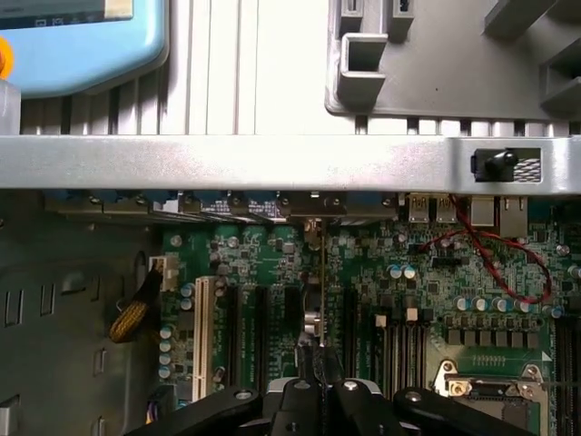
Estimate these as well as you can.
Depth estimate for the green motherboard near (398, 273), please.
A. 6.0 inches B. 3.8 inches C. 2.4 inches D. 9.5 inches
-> D
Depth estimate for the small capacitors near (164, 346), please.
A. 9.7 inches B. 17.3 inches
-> A
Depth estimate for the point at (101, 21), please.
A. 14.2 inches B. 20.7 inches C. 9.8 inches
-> C
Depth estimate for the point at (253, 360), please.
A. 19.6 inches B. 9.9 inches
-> B
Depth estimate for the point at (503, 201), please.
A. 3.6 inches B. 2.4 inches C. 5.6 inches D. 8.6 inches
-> D
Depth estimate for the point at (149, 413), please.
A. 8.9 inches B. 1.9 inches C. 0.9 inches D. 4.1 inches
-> A
